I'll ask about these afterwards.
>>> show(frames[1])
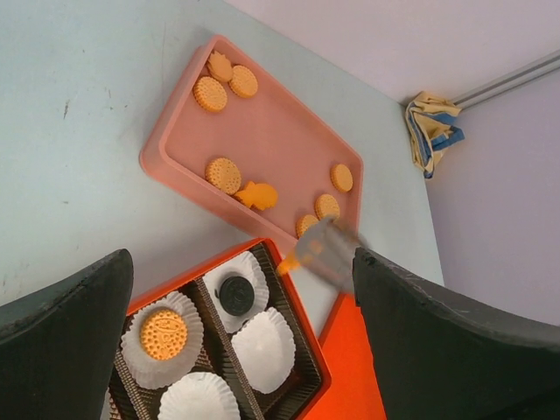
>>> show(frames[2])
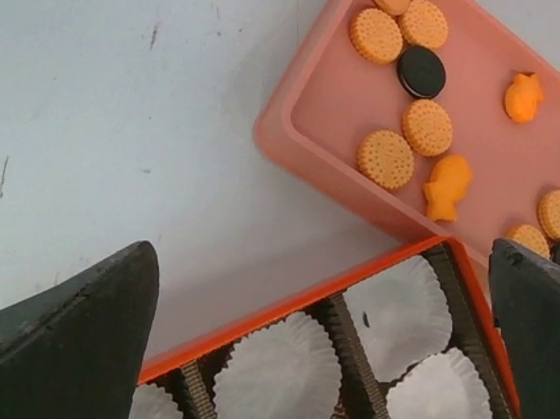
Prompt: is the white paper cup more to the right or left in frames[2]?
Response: Right

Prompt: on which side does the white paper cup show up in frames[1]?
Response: Left

